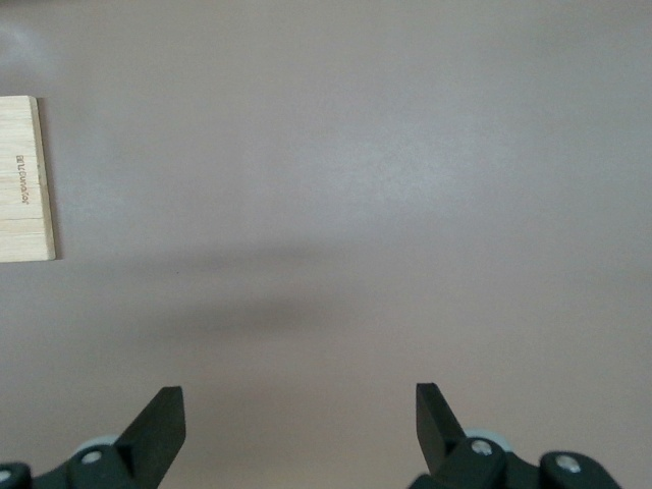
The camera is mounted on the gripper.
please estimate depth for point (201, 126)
0.573 m
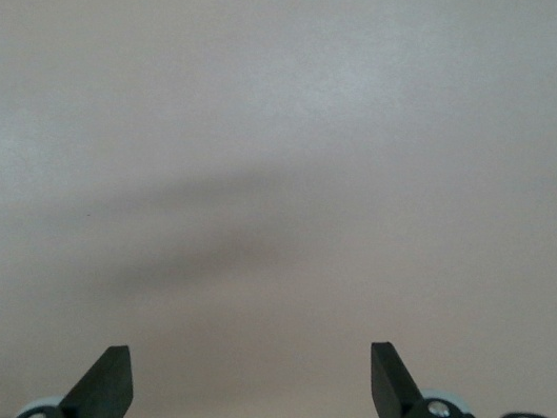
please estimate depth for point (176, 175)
0.551 m
